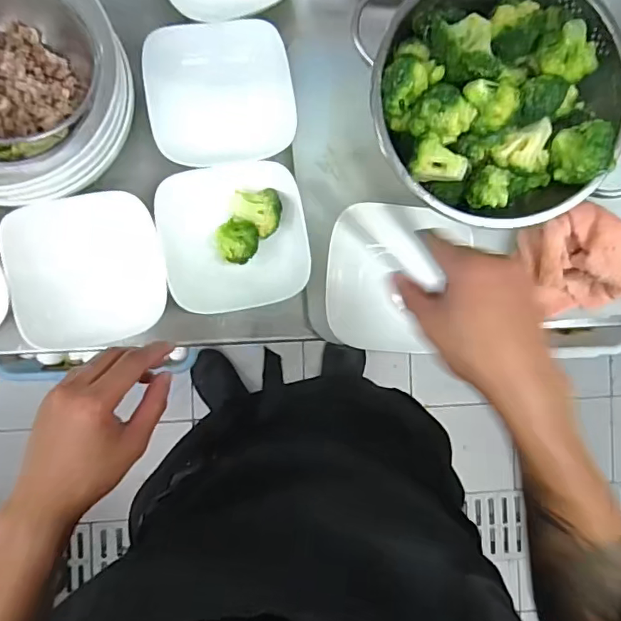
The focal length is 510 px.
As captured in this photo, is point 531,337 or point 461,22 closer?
point 531,337

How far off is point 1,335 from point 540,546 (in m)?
0.54

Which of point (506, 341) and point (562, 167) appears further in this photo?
point (562, 167)

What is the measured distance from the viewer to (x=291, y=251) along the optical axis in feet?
1.81

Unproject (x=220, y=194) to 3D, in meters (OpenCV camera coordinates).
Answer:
(-0.095, -0.125, 0.545)

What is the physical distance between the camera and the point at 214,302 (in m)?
0.54

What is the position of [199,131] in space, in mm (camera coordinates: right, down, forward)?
(-114, -186, 530)

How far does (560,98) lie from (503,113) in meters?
0.06

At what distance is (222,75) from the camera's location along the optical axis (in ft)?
1.72

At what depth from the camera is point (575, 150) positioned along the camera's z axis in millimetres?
462

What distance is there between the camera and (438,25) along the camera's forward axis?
0.44 m

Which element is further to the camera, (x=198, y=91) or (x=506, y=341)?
(x=198, y=91)

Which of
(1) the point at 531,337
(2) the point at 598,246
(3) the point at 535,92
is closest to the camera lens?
(1) the point at 531,337

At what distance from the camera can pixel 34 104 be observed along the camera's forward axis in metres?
0.45

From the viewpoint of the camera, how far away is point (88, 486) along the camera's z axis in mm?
351

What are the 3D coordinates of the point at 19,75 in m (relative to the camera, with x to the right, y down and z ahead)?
(-0.251, -0.204, 0.447)

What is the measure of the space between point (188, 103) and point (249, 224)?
13.6 cm

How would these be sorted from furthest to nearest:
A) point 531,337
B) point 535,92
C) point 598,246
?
point 598,246 → point 535,92 → point 531,337

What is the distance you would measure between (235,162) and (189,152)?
0.05 m

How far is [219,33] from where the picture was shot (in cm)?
51.9

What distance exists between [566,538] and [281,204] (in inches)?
15.33

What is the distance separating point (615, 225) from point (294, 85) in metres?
0.37

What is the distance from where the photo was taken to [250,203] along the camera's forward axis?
1.784ft
